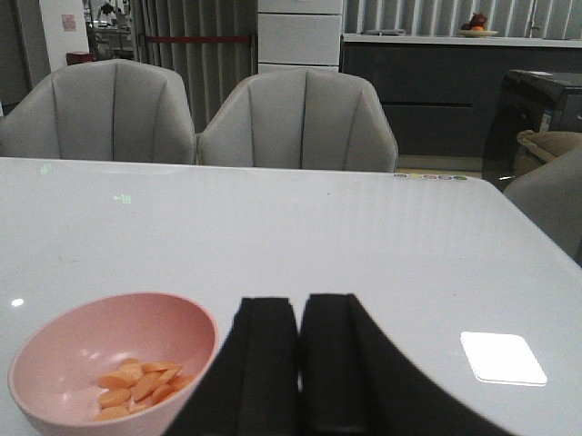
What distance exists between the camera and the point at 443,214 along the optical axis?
2.244 ft

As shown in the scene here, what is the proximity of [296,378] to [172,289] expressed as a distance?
0.419m

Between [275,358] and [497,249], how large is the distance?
1.861 ft

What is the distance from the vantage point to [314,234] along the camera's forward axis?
0.609 m

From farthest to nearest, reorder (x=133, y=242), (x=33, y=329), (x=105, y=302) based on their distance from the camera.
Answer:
(x=133, y=242) → (x=33, y=329) → (x=105, y=302)

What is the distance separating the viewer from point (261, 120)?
113.8 cm

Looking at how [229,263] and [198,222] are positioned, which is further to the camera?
[198,222]

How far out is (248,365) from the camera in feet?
0.276

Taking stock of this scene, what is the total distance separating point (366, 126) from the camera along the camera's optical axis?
3.462 feet

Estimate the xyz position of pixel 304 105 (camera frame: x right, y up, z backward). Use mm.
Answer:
(40, 263, -1155)

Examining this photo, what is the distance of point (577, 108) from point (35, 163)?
1.648m

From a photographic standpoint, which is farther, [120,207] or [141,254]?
[120,207]

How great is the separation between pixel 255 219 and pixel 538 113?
4.802 feet

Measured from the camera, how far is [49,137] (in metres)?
1.140

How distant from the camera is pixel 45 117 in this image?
113.2 cm

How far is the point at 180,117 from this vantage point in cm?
109.5

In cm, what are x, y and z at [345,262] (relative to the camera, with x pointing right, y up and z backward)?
(6.8, -6.7, -54.0)

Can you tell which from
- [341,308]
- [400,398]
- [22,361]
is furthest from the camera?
[22,361]

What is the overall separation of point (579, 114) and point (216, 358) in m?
1.819

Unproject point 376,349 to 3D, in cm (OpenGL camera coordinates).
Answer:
(1.7, -2.8, -8.8)

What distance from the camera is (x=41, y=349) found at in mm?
320

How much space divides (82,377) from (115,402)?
38 mm

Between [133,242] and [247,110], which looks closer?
[133,242]
